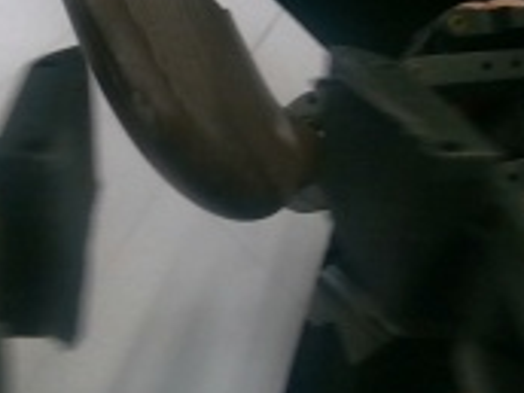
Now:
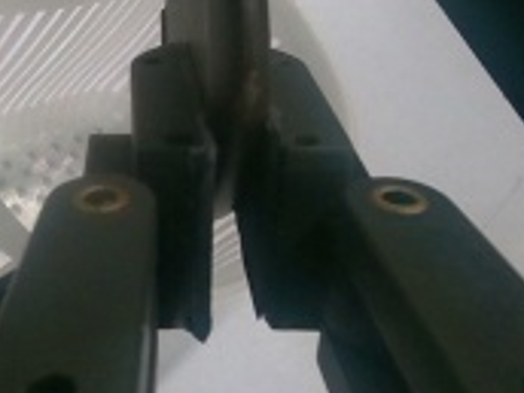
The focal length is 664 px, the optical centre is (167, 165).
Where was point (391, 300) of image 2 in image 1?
on the gripper
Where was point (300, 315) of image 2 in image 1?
on the gripper
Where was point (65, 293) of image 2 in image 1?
on the gripper
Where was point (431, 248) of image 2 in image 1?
on the gripper
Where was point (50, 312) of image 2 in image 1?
on the gripper
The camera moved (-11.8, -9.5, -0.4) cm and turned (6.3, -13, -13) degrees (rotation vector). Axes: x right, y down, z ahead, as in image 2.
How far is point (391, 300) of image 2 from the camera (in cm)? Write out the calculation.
In image 1: it moves with the camera, so can't triangulate
Depth by eye ≈ 6.7 cm
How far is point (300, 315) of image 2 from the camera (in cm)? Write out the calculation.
In image 1: it moves with the camera, so can't triangulate
Depth by eye ≈ 9.1 cm
